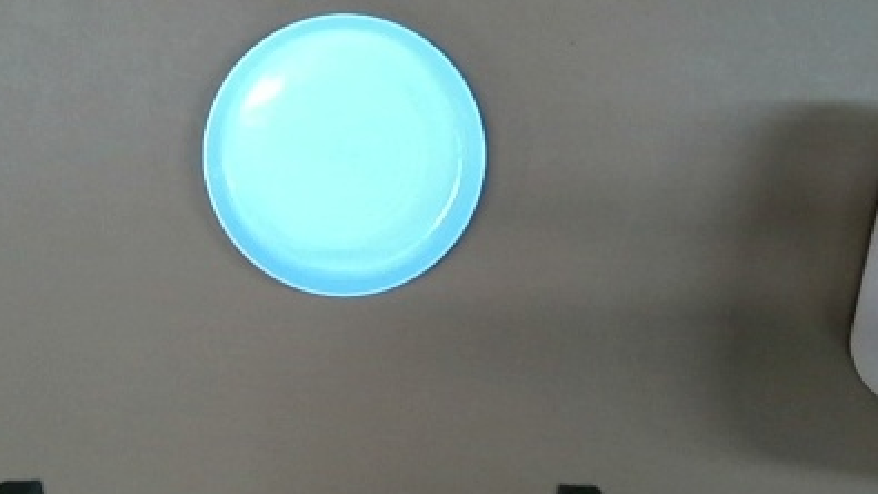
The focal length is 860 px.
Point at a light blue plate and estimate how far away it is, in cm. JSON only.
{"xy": [343, 136], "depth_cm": 58.1}
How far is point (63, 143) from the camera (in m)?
0.584
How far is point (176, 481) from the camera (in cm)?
60.9
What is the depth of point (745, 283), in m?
0.597
